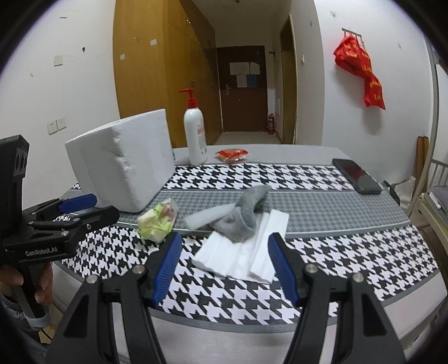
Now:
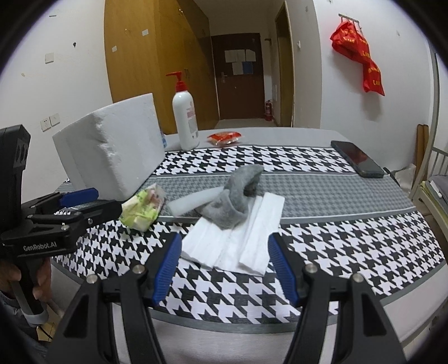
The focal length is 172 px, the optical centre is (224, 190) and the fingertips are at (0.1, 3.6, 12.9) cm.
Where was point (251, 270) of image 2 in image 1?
[260, 278]
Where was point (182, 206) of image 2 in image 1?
[197, 221]
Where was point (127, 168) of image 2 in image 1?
[141, 181]
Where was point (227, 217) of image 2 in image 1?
[239, 232]
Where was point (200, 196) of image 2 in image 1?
[214, 212]
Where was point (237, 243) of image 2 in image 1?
[247, 255]
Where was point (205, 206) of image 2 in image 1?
[217, 221]
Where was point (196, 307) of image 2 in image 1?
[211, 311]
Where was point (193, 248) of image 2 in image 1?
[208, 259]
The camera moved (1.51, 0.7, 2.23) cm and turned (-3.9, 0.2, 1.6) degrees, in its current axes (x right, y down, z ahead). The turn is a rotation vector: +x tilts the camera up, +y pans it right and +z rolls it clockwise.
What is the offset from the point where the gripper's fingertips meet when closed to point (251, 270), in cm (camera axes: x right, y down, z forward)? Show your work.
Match in image 1: (260, 278)
Lens distortion: too large to triangulate
Depth ≈ 14.7 cm
Right of the camera ≈ 2.6 cm
Down from the camera ≈ 7.4 cm
Offset = (right, down, depth) - fingertips = (2.6, 7.4, 14.7) - (0.1, 3.6, 12.9) = (2.5, 3.8, 1.8) cm
Is that point where the fingertips would close? no
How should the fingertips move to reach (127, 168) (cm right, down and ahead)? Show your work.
Match in image 1: (141, 181)
Lens distortion: too large to triangulate
Depth ≈ 25.7 cm
Right of the camera ≈ -16.4 cm
Down from the camera ≈ -3.8 cm
Offset = (right, down, depth) - fingertips = (-16.4, -3.8, 25.7) - (0.1, 3.6, 12.9) = (-16.5, -7.4, 12.8) cm
Is that point where the fingertips would close? no
